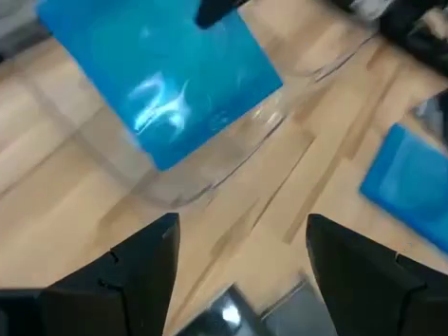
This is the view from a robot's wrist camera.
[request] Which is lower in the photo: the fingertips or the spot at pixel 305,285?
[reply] In the photo, the spot at pixel 305,285 appears lower than the fingertips.
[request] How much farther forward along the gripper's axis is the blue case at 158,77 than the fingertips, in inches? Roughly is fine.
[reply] About 7 in along the axis.
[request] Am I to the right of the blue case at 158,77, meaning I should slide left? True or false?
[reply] True
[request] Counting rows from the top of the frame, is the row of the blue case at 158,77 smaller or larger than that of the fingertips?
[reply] The row number is smaller for the blue case at 158,77.
